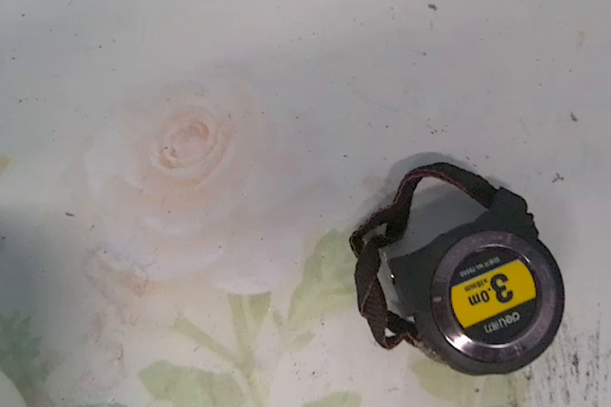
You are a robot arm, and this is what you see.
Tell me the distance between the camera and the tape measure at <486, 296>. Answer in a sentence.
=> That's 22.4cm.
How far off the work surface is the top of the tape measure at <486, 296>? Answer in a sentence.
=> It reaches 3.8cm.
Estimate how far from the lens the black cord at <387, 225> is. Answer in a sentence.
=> I'd say 26.7cm.
